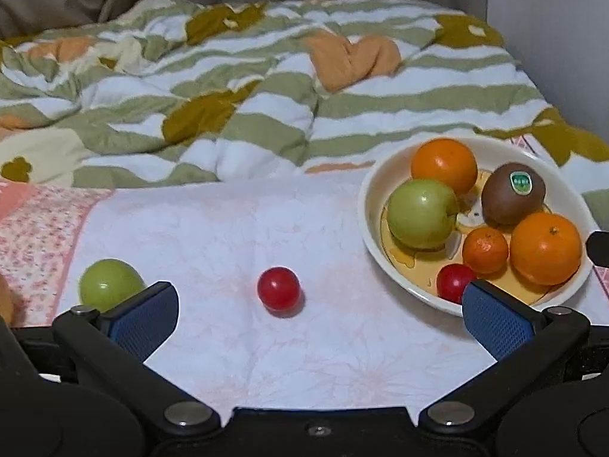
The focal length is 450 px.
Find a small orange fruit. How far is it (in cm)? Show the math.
Location: (444, 159)
Endpoints: (415, 151), (477, 176)
Size in the image = sqrt((477 - 415)^2 + (176 - 151)^2) = 67 px
Actual size: about 5.7 cm
Distance from the camera = focal length * actual size / size in the image = 450 * 5.7 / 67 = 38.3 cm
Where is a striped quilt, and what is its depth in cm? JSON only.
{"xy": [175, 92], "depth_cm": 91.8}
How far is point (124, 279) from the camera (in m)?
0.290
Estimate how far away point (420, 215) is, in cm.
32.3
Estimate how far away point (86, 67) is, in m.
0.926
